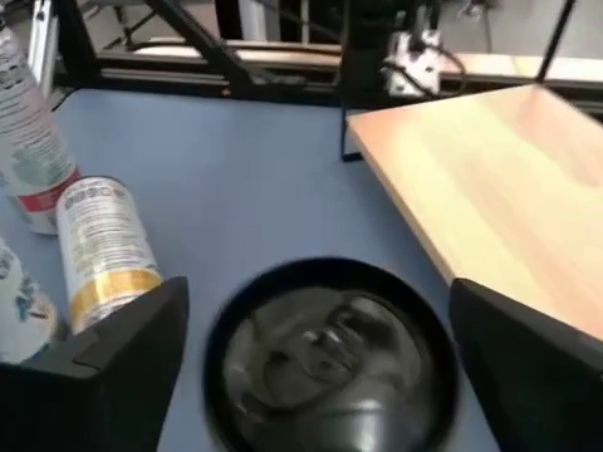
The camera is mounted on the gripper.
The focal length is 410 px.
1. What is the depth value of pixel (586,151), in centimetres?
31.6 cm.
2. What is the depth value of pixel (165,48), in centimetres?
56.4 cm.
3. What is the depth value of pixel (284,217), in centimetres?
33.9 cm.
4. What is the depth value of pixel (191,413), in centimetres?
22.7 cm.
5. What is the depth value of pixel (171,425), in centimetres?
22.3 cm.
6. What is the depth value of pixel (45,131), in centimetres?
28.1 cm.
